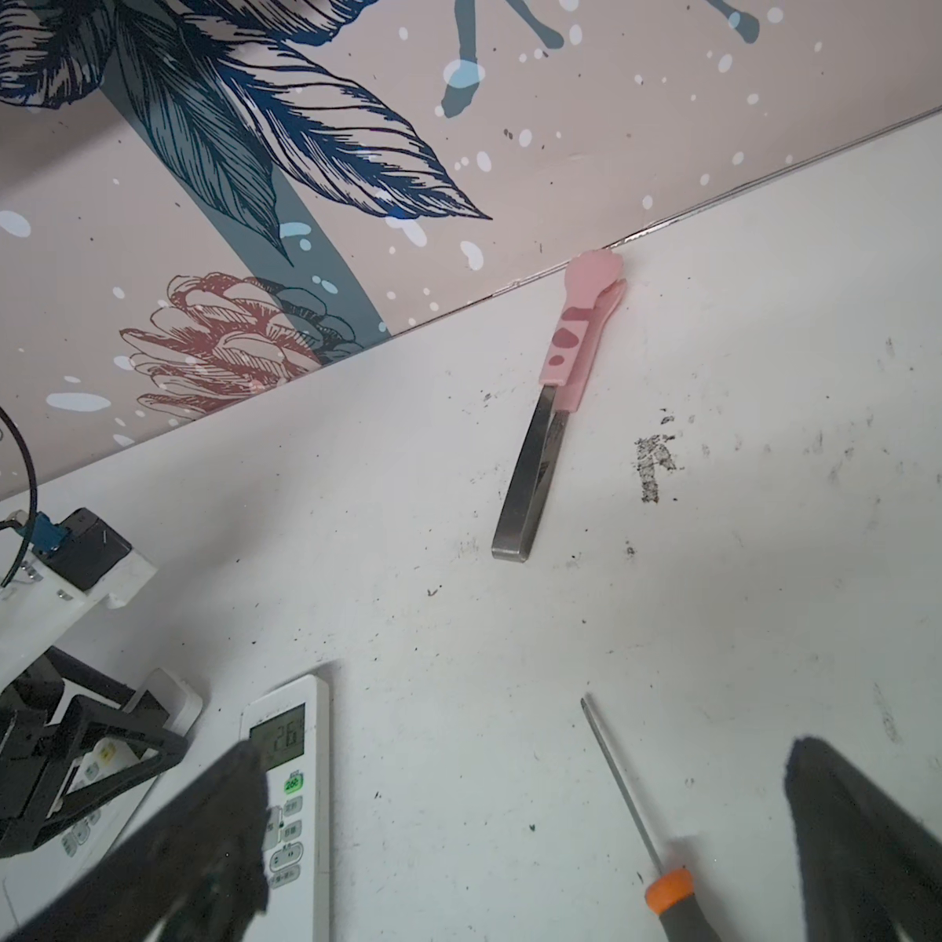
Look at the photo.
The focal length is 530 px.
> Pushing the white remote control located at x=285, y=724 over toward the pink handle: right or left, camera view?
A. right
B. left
A
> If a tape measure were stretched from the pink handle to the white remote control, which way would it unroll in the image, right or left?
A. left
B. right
A
